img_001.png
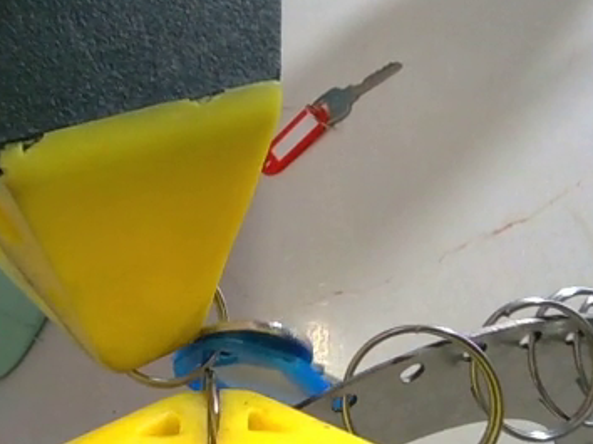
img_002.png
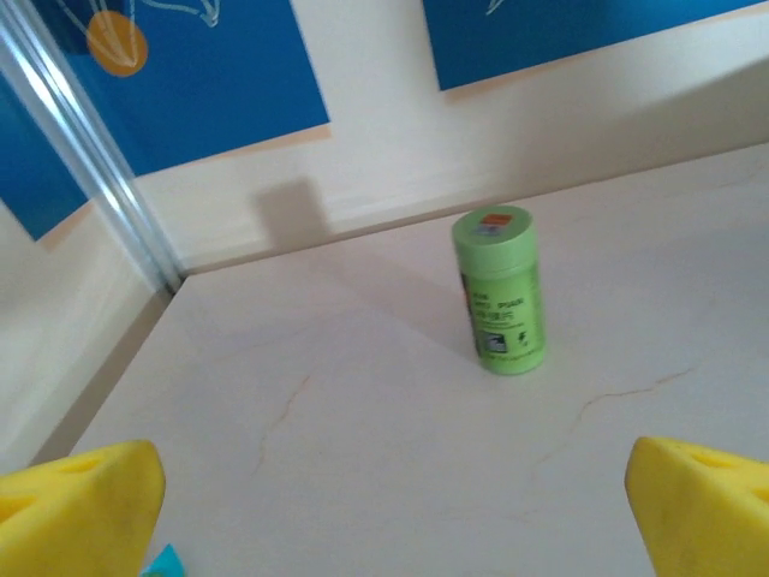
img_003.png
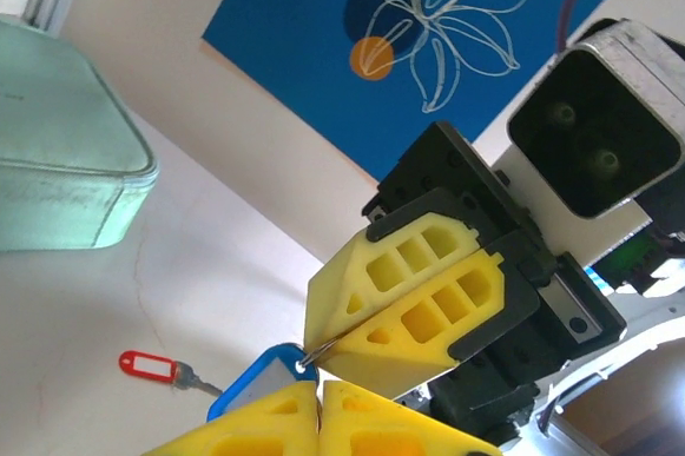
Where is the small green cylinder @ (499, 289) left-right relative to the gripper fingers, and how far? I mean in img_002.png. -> About 6.6 cm right, I think.
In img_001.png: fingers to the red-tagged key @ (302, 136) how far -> It measures 28.0 cm.
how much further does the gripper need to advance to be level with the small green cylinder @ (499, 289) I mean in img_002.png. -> Roughly 18.8 cm.
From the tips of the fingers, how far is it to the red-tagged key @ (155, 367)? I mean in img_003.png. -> Looks like 31.6 cm.
